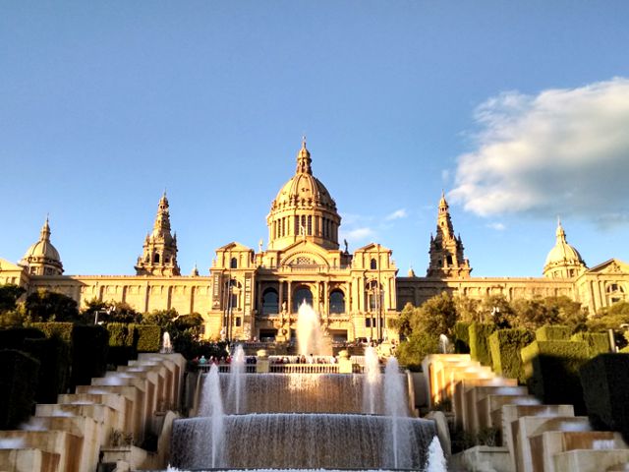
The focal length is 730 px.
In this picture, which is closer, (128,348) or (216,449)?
(216,449)

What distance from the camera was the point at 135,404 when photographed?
31172 mm

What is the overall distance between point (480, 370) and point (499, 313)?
98.4 feet

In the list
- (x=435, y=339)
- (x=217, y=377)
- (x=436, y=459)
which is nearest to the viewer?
(x=436, y=459)

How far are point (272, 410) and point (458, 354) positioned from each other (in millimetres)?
10640

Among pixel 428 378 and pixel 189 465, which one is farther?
pixel 428 378

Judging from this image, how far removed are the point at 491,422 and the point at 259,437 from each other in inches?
367

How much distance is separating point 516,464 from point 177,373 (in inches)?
803

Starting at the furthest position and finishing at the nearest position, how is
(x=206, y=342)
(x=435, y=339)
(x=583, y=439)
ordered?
1. (x=206, y=342)
2. (x=435, y=339)
3. (x=583, y=439)

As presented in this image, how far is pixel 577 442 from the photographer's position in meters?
23.3

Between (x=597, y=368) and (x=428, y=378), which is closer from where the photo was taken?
(x=597, y=368)

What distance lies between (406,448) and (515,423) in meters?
5.45

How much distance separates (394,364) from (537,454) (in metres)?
16.5

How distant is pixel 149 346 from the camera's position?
4181cm

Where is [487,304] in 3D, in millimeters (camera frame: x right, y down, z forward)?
(16397, 6457, 69375)

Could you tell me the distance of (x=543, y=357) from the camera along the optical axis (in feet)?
98.8

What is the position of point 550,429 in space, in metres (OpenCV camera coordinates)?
(8.05, 6.58, 25.00)

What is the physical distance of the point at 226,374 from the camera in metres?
40.0

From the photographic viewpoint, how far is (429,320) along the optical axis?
6353 centimetres

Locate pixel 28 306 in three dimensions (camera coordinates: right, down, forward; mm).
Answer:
(-30131, 7391, 77188)

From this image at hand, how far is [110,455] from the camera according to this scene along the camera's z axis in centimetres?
2623

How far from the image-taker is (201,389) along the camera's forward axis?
40062mm

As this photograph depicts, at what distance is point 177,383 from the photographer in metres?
40.0
